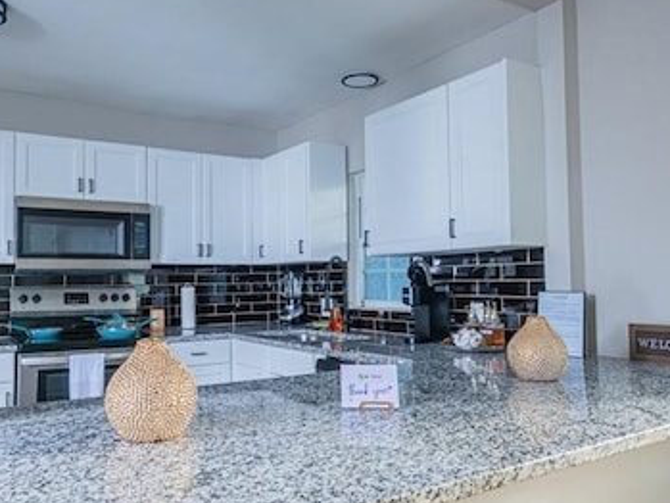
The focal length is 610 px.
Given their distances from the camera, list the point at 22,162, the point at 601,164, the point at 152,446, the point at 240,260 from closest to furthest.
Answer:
the point at 152,446 → the point at 601,164 → the point at 22,162 → the point at 240,260

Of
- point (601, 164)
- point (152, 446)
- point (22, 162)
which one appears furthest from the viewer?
point (22, 162)

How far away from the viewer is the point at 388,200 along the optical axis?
3235mm

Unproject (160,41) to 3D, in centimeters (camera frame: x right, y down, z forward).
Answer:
(-89, -108, 323)

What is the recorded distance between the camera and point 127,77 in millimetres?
3795

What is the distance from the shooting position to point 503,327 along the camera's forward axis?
2.83 m

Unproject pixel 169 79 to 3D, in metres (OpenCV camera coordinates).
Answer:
(-0.99, -1.04, 3.83)

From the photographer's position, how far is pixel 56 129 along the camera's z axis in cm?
425

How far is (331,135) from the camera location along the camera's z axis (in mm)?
4350

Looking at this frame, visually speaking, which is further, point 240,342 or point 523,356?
point 240,342

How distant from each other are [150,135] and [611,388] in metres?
3.79

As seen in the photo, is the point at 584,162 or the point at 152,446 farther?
the point at 584,162

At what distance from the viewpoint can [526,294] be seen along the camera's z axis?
9.13 feet

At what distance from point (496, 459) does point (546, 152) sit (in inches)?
74.3

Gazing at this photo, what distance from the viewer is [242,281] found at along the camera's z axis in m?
4.93

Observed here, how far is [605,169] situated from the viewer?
8.09 ft

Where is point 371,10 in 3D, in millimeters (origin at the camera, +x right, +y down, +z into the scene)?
(176, -1120, 2856)

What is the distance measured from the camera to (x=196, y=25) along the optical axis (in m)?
3.03

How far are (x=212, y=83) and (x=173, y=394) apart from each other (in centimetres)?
297

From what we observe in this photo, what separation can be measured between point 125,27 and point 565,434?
2782mm

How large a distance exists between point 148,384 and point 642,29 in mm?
2212

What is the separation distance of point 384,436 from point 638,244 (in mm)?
1578

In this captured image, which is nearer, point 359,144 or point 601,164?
point 601,164
